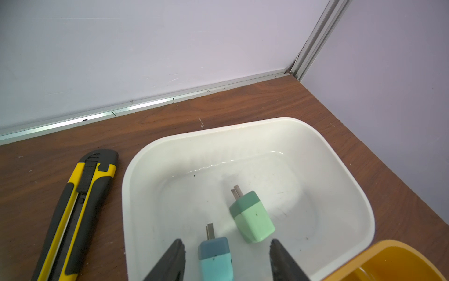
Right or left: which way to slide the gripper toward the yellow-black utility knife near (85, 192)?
Left.
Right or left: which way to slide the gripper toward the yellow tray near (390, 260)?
Right.
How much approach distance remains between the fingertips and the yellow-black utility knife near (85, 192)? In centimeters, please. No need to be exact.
7 cm.
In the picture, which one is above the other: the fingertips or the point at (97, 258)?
The fingertips.
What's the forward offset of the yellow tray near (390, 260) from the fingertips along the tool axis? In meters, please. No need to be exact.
0.04 m.
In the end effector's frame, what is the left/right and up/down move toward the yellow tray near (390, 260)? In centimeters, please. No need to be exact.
Right 19 cm and down 9 cm.
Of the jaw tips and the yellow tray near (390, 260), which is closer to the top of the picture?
The jaw tips.
